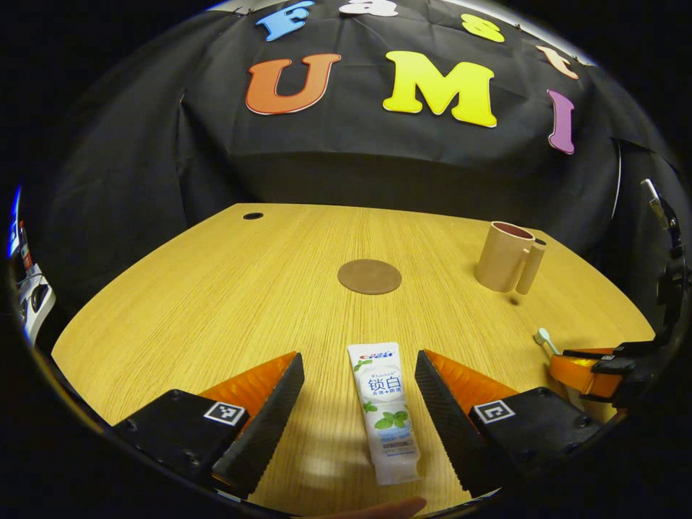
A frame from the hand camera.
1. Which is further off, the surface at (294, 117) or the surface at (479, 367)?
The surface at (294, 117)
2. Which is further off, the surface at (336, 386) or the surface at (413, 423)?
The surface at (336, 386)
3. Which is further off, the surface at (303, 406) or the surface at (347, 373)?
The surface at (347, 373)
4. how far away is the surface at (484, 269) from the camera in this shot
Approx. 29.7 cm
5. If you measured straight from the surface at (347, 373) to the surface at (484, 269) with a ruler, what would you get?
Approx. 25.5 cm
